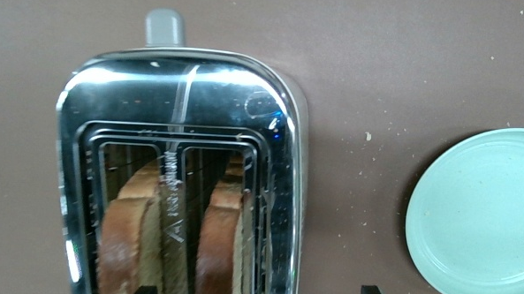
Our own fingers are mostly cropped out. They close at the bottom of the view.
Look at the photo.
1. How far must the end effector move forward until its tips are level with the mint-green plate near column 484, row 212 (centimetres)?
20.4
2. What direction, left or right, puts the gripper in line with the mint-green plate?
right
